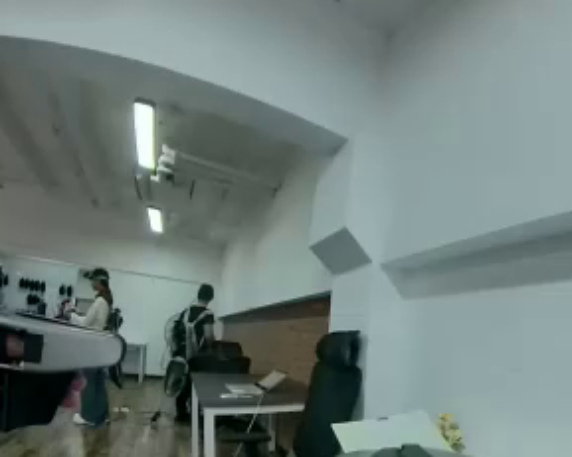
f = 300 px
The spot at pixel x=521, y=424 appears at a camera distance of 0.6 metres.
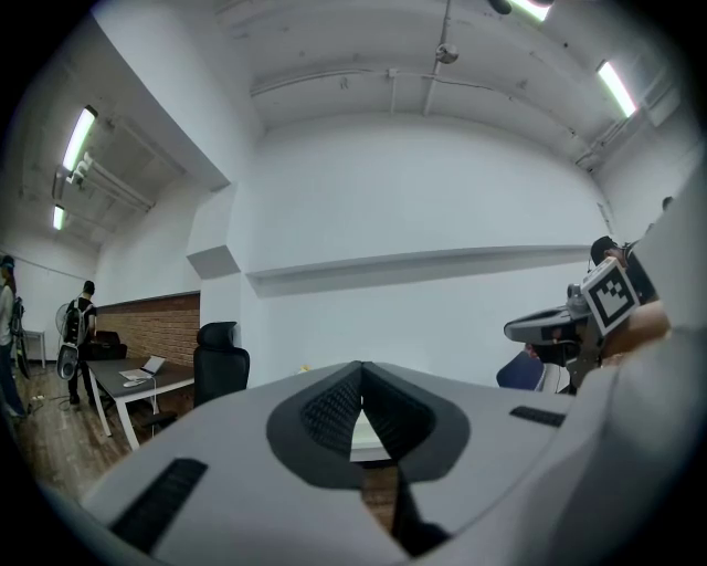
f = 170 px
The spot at pixel x=512, y=258 appears at a camera distance of 1.1 metres.
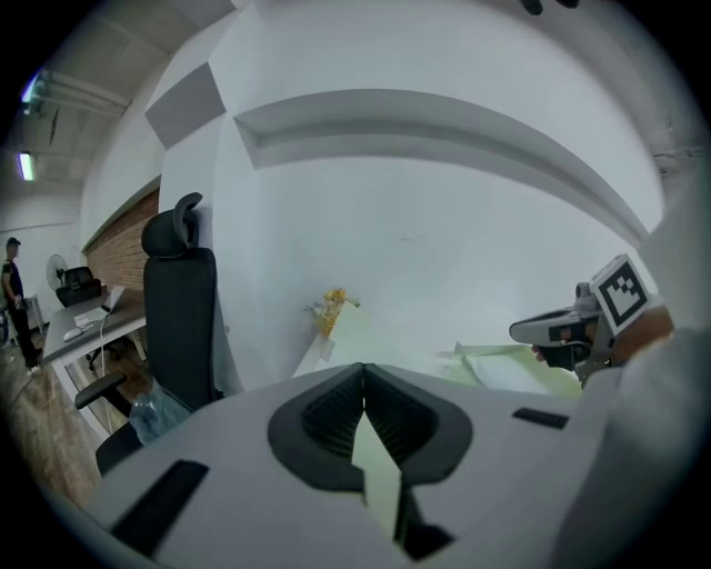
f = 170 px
The spot at pixel x=286, y=205 appears at a camera distance of 0.5 metres.
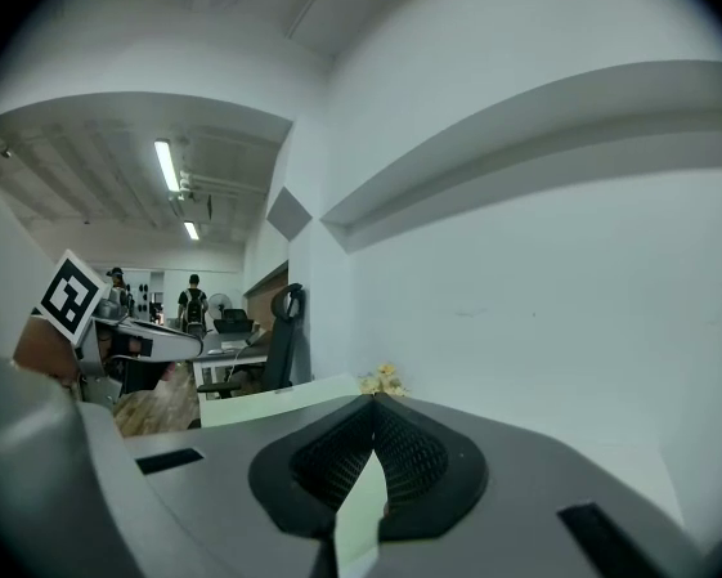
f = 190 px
The spot at pixel x=521, y=286 appears at a camera distance of 0.4 metres.
